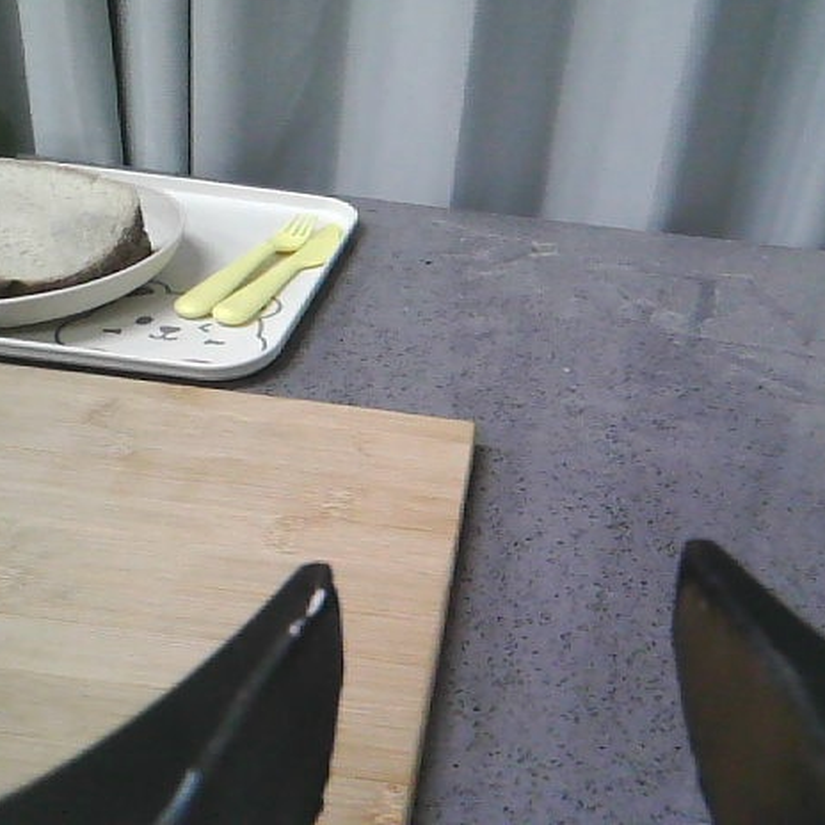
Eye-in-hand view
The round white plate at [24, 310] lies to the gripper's left.
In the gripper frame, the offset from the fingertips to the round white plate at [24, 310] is 25.6 cm to the left, 5.9 cm down and 34.9 cm forward.
